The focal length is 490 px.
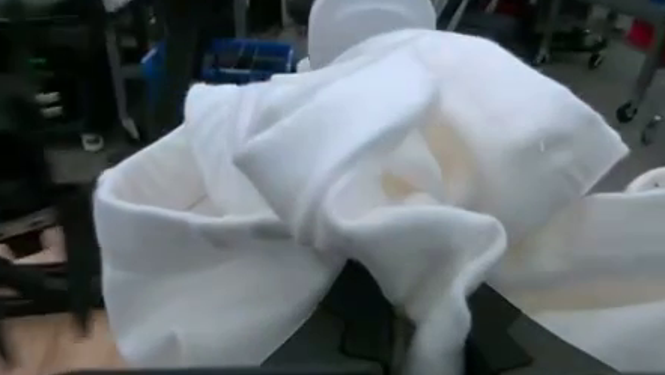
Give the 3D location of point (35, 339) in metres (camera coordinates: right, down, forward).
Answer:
(-0.341, 0.175, 0.573)

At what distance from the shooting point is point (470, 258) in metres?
0.08

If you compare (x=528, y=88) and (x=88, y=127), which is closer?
(x=528, y=88)

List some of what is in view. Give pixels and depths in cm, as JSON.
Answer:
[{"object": "white garment", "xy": [372, 196], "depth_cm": 9.0}]

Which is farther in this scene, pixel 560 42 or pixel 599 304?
pixel 560 42

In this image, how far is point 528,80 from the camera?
0.11 meters

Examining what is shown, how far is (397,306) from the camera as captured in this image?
0.258 ft

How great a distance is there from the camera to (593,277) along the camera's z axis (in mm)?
102

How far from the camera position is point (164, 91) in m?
0.64

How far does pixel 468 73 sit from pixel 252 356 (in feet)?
0.26

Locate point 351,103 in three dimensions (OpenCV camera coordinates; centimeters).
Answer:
(0.4, -1.7, 10.0)

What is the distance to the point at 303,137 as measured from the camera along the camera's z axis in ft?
0.32

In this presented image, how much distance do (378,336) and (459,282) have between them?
0.02 metres

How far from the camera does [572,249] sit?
101 millimetres

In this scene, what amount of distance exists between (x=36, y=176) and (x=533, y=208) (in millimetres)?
274

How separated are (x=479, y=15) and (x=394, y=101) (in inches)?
133.88

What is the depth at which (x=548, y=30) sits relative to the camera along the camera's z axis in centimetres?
345.1

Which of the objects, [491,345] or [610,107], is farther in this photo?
[610,107]
